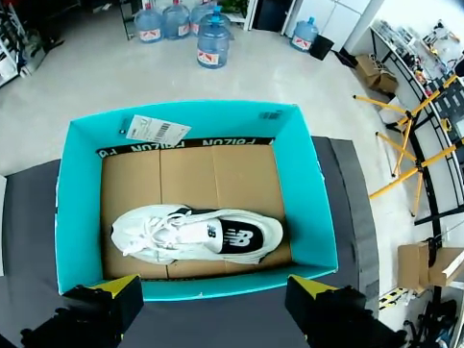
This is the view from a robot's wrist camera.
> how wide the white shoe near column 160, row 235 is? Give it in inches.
3.0 in
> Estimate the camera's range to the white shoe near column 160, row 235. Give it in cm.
30.0 cm
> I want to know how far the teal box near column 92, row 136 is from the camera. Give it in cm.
32.0 cm
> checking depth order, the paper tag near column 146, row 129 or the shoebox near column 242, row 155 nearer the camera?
The paper tag
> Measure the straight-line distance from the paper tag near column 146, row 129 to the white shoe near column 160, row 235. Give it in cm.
19.2 cm
